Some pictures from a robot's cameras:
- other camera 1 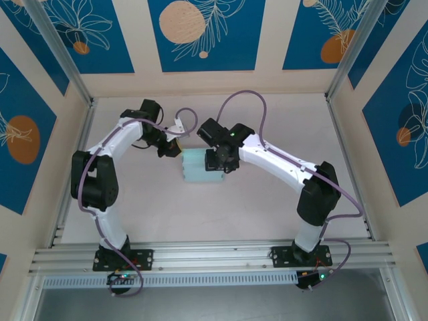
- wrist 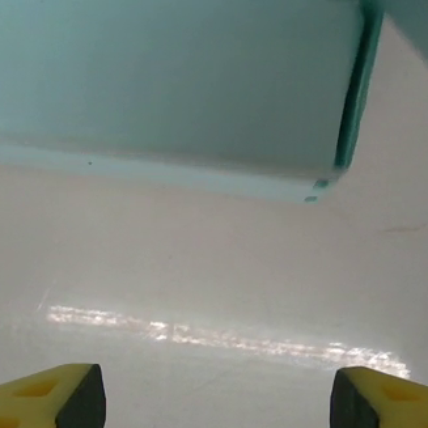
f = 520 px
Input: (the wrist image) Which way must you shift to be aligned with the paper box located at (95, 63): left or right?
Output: Left.
